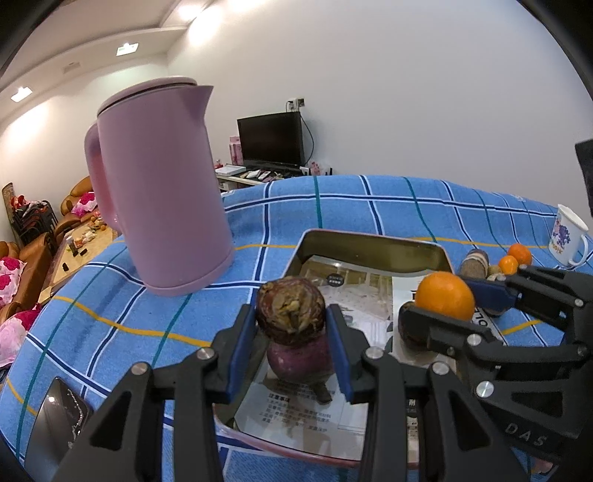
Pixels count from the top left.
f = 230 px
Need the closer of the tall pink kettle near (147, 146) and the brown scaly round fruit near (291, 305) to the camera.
The brown scaly round fruit.
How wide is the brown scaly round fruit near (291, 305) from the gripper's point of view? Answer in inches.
1.4 inches.
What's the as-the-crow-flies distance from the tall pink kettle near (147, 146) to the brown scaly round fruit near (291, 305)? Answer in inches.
7.1 inches.
